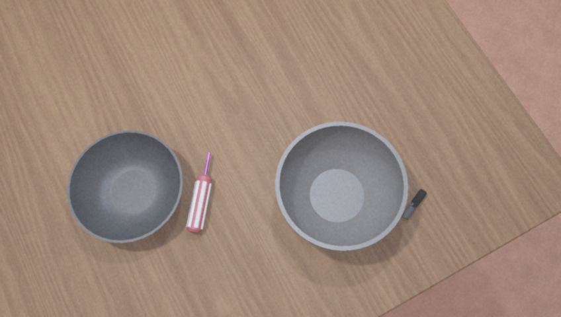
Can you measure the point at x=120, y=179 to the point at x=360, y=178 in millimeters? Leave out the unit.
315

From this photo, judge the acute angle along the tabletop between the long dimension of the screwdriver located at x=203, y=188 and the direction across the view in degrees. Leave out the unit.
81

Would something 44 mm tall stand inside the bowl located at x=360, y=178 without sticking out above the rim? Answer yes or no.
yes

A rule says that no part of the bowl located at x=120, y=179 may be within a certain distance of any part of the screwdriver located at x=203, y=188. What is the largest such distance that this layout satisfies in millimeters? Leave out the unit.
19

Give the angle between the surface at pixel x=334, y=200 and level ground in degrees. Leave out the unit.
0

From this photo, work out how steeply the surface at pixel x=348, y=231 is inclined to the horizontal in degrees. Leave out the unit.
41

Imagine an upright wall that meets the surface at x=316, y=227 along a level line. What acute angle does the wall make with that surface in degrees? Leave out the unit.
48

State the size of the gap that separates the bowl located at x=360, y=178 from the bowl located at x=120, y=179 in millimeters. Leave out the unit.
117

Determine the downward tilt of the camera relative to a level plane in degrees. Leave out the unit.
74

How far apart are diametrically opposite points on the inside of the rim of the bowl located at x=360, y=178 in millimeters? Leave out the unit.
146

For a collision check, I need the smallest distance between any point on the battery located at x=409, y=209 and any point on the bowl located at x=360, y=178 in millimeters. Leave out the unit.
28

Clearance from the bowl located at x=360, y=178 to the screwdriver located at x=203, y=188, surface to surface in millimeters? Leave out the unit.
94

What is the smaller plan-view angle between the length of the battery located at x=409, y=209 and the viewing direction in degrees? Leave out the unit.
42

